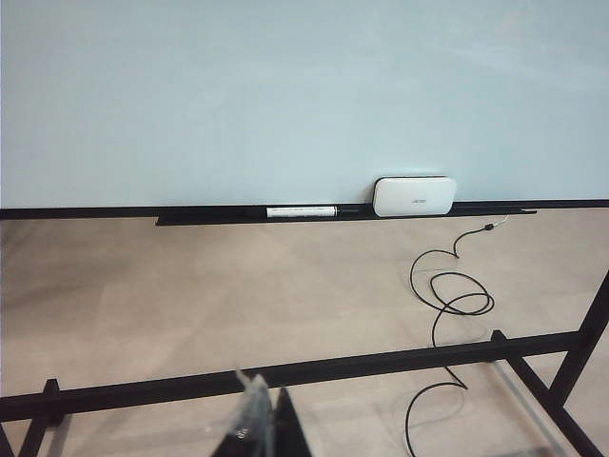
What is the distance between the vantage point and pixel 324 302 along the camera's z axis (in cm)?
156.1

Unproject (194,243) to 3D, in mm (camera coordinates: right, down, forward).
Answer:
(-507, 58, 1850)

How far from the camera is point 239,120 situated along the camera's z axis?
582 millimetres

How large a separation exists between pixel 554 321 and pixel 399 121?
1.27m

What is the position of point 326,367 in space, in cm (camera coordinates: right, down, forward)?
(2.8, 27.2, 85.7)

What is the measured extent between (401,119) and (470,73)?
114mm

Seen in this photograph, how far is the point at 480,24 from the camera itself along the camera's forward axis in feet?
1.91

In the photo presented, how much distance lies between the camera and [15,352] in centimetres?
127.5

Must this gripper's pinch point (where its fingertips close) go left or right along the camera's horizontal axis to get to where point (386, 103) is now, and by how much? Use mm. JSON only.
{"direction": "right", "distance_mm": 114}

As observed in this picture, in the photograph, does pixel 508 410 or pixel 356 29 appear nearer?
pixel 356 29

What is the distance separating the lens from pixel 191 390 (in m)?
0.81

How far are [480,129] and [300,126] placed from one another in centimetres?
27.9

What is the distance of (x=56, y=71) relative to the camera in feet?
1.68

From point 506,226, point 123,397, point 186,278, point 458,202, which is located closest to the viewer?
point 458,202

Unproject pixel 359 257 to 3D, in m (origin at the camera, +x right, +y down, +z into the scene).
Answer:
(0.197, 0.119, 1.831)

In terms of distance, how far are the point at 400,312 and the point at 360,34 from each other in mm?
1150

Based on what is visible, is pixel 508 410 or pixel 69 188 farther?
pixel 508 410

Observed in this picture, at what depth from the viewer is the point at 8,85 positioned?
507 millimetres

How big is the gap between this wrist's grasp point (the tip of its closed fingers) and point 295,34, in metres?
0.53

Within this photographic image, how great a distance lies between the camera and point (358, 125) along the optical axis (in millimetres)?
619

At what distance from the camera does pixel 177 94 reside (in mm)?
550

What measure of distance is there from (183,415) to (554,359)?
1143 mm

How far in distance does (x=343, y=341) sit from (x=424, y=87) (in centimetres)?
96.8

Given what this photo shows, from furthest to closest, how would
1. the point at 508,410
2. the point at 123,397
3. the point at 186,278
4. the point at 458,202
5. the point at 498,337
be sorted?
the point at 186,278 > the point at 498,337 > the point at 508,410 > the point at 123,397 > the point at 458,202

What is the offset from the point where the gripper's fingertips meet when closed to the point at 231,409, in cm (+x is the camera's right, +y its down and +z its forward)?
(-20.7, 44.1, 105.7)

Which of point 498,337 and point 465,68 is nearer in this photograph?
point 465,68

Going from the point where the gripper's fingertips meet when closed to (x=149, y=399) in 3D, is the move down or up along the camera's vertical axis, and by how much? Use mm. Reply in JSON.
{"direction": "down", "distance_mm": 276}
